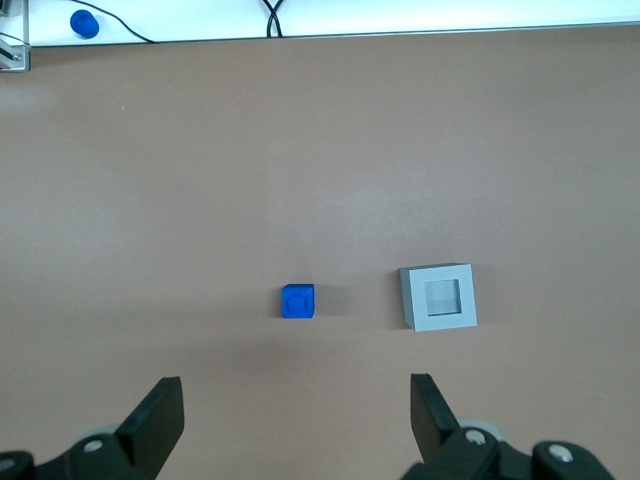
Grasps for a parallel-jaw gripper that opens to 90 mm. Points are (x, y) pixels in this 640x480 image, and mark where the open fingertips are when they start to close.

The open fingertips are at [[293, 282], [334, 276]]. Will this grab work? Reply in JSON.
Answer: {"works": false, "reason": "finger_hits_object"}

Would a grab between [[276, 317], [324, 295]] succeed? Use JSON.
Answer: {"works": true}

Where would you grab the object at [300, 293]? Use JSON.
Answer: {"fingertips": [[278, 301], [319, 301]]}

